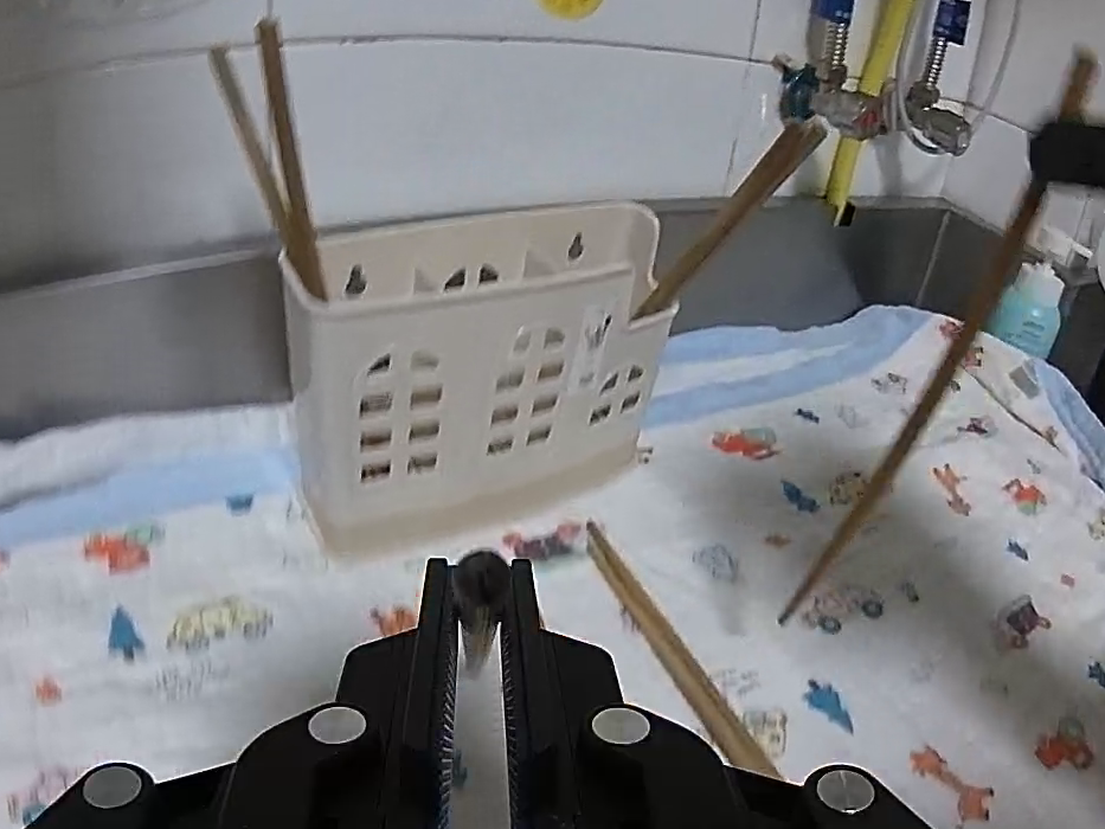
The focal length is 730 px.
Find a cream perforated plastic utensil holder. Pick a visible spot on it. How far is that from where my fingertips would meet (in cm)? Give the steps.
Where the fingertips would meet: at (479, 587), depth ~ 13.1 cm
Cream perforated plastic utensil holder: at (475, 371), depth ~ 31.5 cm
Forward = object depth - fingertip depth = 31.5 - 13.1 = 18.4 cm
Right of the fingertips ~ -0.2 cm
Down from the fingertips ~ -4.6 cm
Distance = sqrt(forward**2 + right**2 + down**2) = sqrt(18.4**2 + (-0.2)**2 + (-4.6)**2) = 19.0 cm
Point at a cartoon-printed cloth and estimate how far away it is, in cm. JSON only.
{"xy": [1048, 664], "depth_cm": 30.0}
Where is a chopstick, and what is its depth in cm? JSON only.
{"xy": [798, 141], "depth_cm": 25.3}
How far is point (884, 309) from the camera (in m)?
0.60
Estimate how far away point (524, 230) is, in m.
0.36
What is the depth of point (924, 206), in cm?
60.0
